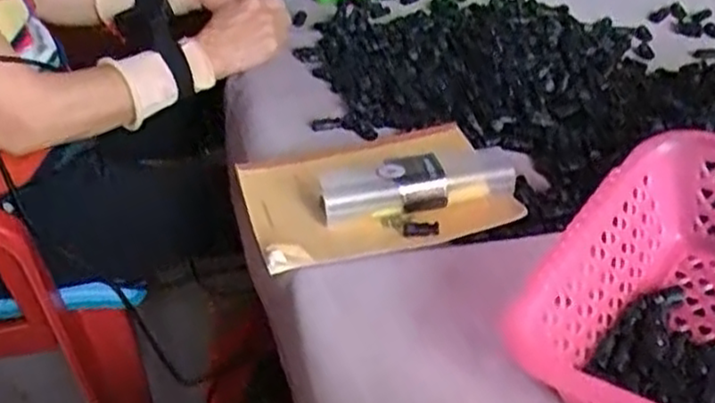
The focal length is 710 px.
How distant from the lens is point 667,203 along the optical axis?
1.564 feet

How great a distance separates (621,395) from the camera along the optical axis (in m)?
0.343

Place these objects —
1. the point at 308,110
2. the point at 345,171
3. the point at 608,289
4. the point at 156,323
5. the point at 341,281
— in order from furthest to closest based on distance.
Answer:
the point at 156,323 → the point at 308,110 → the point at 345,171 → the point at 341,281 → the point at 608,289

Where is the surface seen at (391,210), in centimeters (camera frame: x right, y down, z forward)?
(2.7, 0.7, 55.4)

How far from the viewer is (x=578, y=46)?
0.760 meters

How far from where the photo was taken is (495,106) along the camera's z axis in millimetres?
682

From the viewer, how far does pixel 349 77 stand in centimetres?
74.0

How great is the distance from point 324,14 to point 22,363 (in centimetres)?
54.3

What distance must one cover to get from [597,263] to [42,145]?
0.501 metres

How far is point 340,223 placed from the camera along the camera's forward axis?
1.793 ft

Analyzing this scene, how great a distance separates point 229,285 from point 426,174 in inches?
14.63

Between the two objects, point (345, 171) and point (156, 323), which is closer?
point (345, 171)

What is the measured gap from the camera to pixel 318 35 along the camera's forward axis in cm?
83.7

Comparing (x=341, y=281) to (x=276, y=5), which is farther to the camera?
(x=276, y=5)

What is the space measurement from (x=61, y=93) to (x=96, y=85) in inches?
1.63

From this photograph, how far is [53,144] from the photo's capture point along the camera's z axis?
0.663m

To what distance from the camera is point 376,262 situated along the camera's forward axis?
20.25 inches

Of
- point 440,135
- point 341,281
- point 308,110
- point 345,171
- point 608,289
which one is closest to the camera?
point 608,289

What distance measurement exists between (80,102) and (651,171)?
1.571ft

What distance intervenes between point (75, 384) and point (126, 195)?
230 millimetres

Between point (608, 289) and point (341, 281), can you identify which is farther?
point (341, 281)

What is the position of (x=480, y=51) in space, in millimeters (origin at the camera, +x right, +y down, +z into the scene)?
(127, -155, 734)

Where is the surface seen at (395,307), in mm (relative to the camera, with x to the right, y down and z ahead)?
(26, 72, 483)
